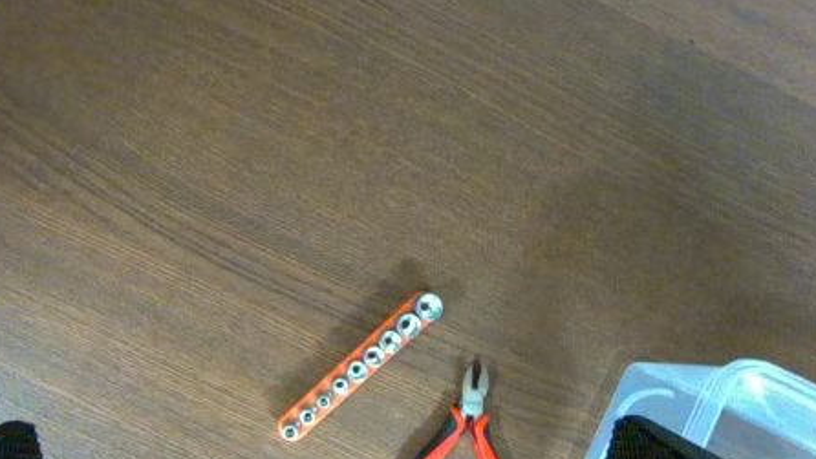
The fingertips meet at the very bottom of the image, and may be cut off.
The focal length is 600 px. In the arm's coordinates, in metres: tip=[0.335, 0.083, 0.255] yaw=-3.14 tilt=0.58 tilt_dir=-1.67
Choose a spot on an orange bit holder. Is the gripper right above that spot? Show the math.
Orange bit holder: pixel (297, 425)
Where the gripper would land: (296, 347)
Offset right in the image: about 0.001 m
Offset up in the image: about -0.045 m
Image right, in the arm's axes = (cos(yaw), sin(yaw)) = (cos(-3.14), sin(-3.14)) = (-1.000, -0.002)
Image up, in the arm's axes = (-sin(yaw), cos(yaw)) = (0.002, -1.000)
Move = offset right * image right + offset up * image up = 0.001 * (-1.000, -0.002) + (-0.045) * (0.002, -1.000) = (-0.001, 0.045) m
New position = tip + move = (0.335, 0.083) + (-0.001, 0.045) = (0.334, 0.128) m
Length of the move = sqrt((-0.001)^2 + 0.045^2) = 0.045 m
Lined up (within 0.02 m)? 0.045 >= 0.02, so no
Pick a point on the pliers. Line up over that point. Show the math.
Pliers: pixel (467, 416)
Where the gripper would land: (296, 347)
Offset right in the image: about 0.102 m
Offset up in the image: about -0.039 m
Image right, in the arm's axes = (cos(yaw), sin(yaw)) = (cos(-3.14), sin(-3.14)) = (-1.000, -0.002)
Image up, in the arm's axes = (-sin(yaw), cos(yaw)) = (0.002, -1.000)
Move = offset right * image right + offset up * image up = 0.102 * (-1.000, -0.002) + (-0.039) * (0.002, -1.000) = (-0.102, 0.039) m
New position = tip + move = (0.335, 0.083) + (-0.102, 0.039) = (0.233, 0.122) m
Length of the move = sqrt((-0.102)^2 + 0.039^2) = 0.109 m
Lined up before the move (within 0.02 m)? 0.109 >= 0.02, so no
